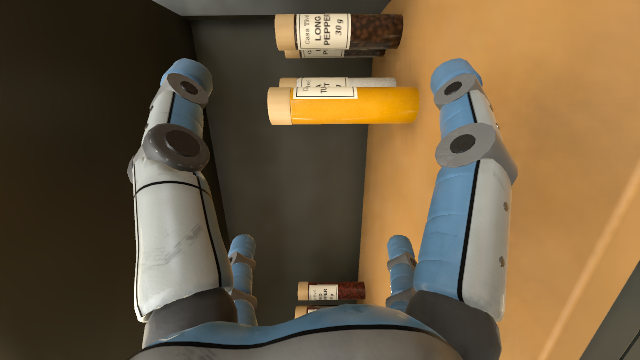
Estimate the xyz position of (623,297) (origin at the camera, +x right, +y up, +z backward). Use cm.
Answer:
(11.3, -4.4, -8.6)

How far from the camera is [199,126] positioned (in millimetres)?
72

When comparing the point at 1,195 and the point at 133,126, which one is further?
the point at 133,126

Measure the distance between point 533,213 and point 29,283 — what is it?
0.302 m

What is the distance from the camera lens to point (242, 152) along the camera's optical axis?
44.1 cm

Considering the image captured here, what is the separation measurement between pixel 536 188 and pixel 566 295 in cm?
4.0

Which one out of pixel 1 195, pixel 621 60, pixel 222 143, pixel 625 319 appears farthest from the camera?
pixel 222 143

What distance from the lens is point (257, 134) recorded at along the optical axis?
42.9 centimetres

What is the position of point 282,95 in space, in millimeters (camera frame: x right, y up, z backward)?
(-33, 75, -207)

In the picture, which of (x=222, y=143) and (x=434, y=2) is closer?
(x=434, y=2)

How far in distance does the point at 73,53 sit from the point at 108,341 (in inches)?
10.16

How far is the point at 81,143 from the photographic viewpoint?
0.196 metres

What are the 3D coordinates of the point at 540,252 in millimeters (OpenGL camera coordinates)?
(89, -29, -94)

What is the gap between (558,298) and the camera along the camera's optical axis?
87mm

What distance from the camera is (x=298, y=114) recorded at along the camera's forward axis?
211 millimetres

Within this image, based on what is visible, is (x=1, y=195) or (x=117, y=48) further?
(x=117, y=48)

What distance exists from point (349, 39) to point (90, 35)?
24.0 cm

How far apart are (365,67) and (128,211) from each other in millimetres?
383

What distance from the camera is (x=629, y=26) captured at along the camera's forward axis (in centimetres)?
6.6

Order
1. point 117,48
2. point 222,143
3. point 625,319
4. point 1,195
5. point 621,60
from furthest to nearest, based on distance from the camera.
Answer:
point 222,143, point 117,48, point 1,195, point 625,319, point 621,60

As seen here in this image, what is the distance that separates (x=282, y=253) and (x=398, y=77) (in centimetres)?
42.4

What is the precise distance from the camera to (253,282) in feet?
1.828

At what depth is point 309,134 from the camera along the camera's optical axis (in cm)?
42.9
